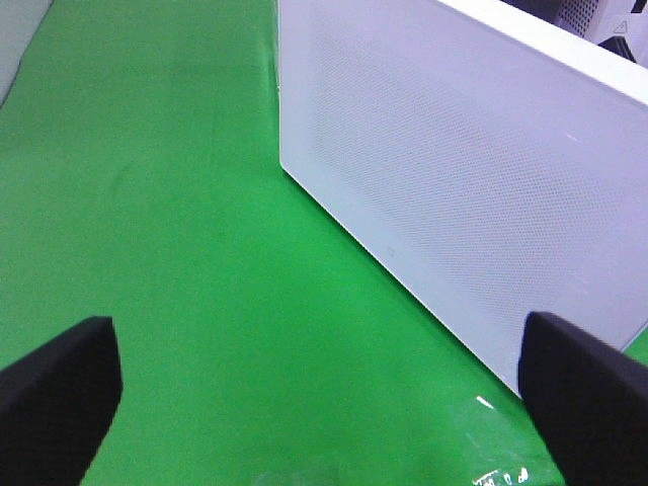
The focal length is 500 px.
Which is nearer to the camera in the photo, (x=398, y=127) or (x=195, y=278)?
(x=398, y=127)

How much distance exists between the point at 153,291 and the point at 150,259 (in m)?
0.035

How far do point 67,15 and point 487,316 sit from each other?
736 mm

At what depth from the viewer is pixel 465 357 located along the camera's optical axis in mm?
401

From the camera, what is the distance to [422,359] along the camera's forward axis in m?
0.399

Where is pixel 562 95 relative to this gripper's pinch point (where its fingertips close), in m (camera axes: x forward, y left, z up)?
(0.121, -0.115, 0.092)

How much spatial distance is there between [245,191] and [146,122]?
0.169 m

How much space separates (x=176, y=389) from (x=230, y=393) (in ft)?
0.133

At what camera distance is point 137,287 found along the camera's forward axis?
43.8 cm

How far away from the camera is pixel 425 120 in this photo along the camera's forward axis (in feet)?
1.061

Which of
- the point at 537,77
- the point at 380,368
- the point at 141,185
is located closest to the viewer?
the point at 537,77

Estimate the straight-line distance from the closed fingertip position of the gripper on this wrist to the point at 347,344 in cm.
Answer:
29.4

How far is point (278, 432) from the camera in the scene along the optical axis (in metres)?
0.359

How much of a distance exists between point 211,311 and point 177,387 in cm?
6.7

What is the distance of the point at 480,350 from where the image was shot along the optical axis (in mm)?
389

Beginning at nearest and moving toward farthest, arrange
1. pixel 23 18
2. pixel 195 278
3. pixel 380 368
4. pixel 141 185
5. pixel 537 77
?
1. pixel 537 77
2. pixel 380 368
3. pixel 195 278
4. pixel 141 185
5. pixel 23 18

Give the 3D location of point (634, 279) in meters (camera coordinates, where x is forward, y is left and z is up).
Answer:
(0.254, -0.157, -0.030)

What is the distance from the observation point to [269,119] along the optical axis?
0.597 metres

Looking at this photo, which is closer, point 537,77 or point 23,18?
point 537,77

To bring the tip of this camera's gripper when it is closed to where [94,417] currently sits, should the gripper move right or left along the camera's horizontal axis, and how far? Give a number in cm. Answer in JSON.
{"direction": "left", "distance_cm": 4.9}

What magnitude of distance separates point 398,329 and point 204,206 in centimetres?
22.8

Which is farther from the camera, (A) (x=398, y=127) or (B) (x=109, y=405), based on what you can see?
(A) (x=398, y=127)

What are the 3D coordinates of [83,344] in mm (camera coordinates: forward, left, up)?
(103, 49, -25)

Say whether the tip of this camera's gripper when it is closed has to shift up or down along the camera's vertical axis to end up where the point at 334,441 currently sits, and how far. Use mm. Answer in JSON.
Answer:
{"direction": "down", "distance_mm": 125}

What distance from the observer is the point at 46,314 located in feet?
1.371

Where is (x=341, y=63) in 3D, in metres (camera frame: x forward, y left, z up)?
(0.367, -0.014, 0.116)

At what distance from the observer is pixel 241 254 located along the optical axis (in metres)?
0.463
